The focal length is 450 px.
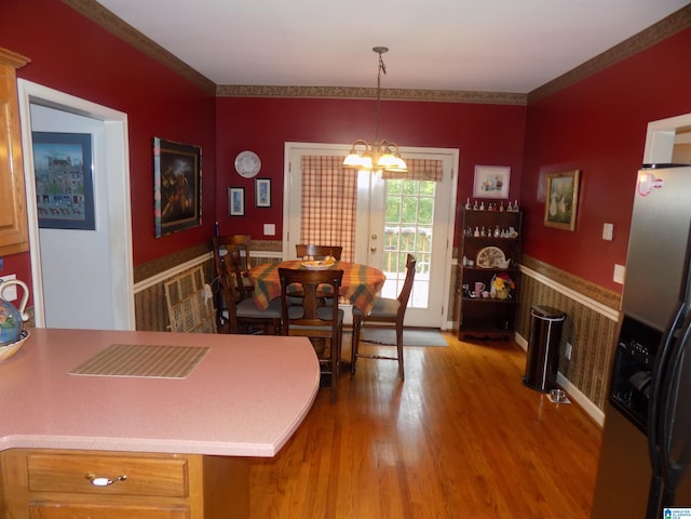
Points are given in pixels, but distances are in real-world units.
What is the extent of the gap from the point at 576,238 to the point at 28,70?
12.7 feet

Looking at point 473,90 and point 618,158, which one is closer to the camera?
point 618,158

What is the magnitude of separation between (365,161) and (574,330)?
2.20m

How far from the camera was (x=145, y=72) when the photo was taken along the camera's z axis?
3.46m

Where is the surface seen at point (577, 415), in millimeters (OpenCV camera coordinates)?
(1750, 1179, 3422)

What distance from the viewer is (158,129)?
12.2ft

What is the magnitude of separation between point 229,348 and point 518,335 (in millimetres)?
3860

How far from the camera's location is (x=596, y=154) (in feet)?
11.5

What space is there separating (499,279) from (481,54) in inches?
91.7

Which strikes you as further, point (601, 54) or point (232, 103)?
point (232, 103)

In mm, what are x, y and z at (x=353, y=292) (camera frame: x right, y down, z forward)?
(65, 265, 3650)

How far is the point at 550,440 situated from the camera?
3.07m

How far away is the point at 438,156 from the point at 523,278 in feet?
5.35

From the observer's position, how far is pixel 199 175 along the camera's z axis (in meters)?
4.61

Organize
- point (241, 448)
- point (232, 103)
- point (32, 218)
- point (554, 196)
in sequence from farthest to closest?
point (232, 103)
point (554, 196)
point (32, 218)
point (241, 448)

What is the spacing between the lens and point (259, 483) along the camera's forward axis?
2531mm

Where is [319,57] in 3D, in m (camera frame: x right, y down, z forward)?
(-0.22, -1.71, 3.85)

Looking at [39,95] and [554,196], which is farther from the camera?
[554,196]

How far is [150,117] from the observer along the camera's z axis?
3.57 m

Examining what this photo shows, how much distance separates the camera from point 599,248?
3.39 meters

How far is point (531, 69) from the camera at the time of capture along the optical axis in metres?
3.99

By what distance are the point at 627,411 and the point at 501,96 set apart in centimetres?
397

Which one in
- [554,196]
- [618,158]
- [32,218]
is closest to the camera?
[32,218]
